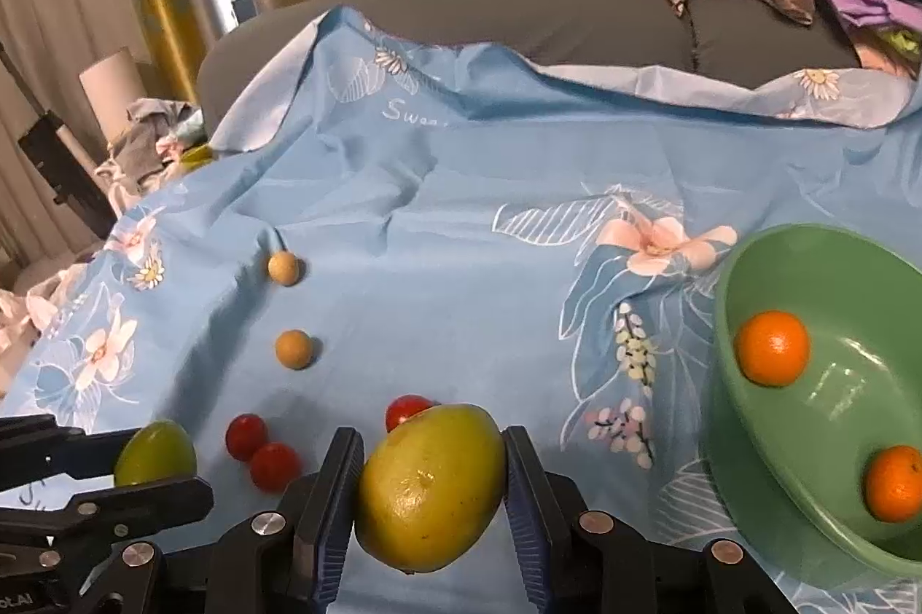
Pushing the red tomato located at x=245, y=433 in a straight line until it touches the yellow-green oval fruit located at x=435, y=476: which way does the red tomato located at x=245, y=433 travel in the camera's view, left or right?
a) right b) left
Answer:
a
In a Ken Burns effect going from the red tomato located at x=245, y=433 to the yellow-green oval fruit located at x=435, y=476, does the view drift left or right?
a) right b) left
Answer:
a
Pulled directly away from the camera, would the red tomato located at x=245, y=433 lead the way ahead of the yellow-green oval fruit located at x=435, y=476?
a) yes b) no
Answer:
a
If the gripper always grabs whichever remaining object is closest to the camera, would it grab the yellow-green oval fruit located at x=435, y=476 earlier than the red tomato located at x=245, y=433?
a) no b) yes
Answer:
b
